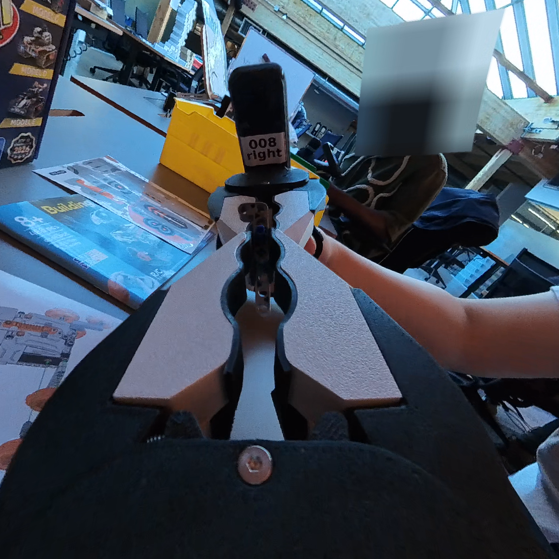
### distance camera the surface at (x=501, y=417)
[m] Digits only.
2.204

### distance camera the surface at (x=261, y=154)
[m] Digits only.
0.259

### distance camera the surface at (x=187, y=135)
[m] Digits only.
0.436

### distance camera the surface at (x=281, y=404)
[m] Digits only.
0.218

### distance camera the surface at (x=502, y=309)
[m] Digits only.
0.325

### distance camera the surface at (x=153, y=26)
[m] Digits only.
4.416

